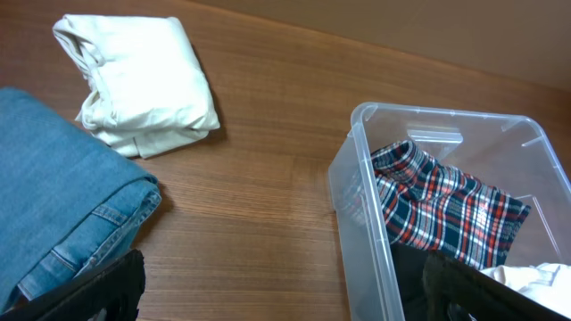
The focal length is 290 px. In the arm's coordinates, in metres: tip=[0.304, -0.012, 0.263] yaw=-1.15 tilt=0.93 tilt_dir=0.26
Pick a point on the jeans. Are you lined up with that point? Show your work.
Jeans: pixel (53, 196)
Spot straight below the gripper: (234, 290)
Offset right in the image ≈ -0.194 m
Offset up in the image ≈ 0.081 m
Image right, in the arm's axes = (cos(yaw), sin(yaw)) = (cos(-1.15), sin(-1.15)) = (0.408, -0.913)
Image up, in the arm's axes = (-sin(yaw), cos(yaw)) = (0.913, 0.408)
Move = offset right × image right + offset up × image up = -0.194 × (0.408, -0.913) + 0.081 × (0.913, 0.408) = (-0.005, 0.210) m
New position = tip + move = (0.304, -0.012) + (-0.005, 0.210) = (0.299, 0.198) m
Length of the move = √((-0.005)² + 0.210²) = 0.210 m
Lined up (within 0.02 m)? 0.210 ≥ 0.02, so no
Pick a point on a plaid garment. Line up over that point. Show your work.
Plaid garment: pixel (438, 205)
Spot straight below the gripper: (234, 290)
Offset right in the image ≈ 0.256 m
Offset up in the image ≈ 0.106 m
Image right, in the arm's axes = (cos(yaw), sin(yaw)) = (cos(-1.15), sin(-1.15)) = (0.408, -0.913)
Image up, in the arm's axes = (-sin(yaw), cos(yaw)) = (0.913, 0.408)
Move = offset right × image right + offset up × image up = 0.256 × (0.408, -0.913) + 0.106 × (0.913, 0.408) = (0.201, -0.190) m
New position = tip + move = (0.304, -0.012) + (0.201, -0.190) = (0.505, -0.202) m
Length of the move = √(0.201² + (-0.190)²) = 0.277 m
Lined up to begin with (within 0.02 m)? 0.277 ≥ 0.02, so no
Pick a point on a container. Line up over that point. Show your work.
Container: pixel (358, 205)
Spot straight below the gripper: (234, 290)
Offset right in the image ≈ 0.123 m
Offset up in the image ≈ 0.085 m
Image right, in the arm's axes = (cos(yaw), sin(yaw)) = (cos(-1.15), sin(-1.15)) = (0.408, -0.913)
Image up, in the arm's axes = (-sin(yaw), cos(yaw)) = (0.913, 0.408)
Move = offset right × image right + offset up × image up = 0.123 × (0.408, -0.913) + 0.085 × (0.913, 0.408) = (0.128, -0.078) m
New position = tip + move = (0.304, -0.012) + (0.128, -0.078) = (0.432, -0.090) m
Length of the move = √(0.128² + (-0.078)²) = 0.150 m
Lined up to begin with (within 0.02 m)? 0.150 ≥ 0.02, so no
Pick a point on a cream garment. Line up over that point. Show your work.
Cream garment: pixel (143, 85)
Spot straight below the gripper: (234, 290)
Offset right in the image ≈ -0.134 m
Offset up in the image ≈ 0.224 m
Image right, in the arm's axes = (cos(yaw), sin(yaw)) = (cos(-1.15), sin(-1.15)) = (0.408, -0.913)
Image up, in the arm's axes = (-sin(yaw), cos(yaw)) = (0.913, 0.408)
Move = offset right × image right + offset up × image up = -0.134 × (0.408, -0.913) + 0.224 × (0.913, 0.408) = (0.150, 0.214) m
New position = tip + move = (0.304, -0.012) + (0.150, 0.214) = (0.454, 0.202) m
Length of the move = √(0.150² + 0.214²) = 0.261 m
Lined up to begin with (within 0.02 m)? 0.261 ≥ 0.02, so no
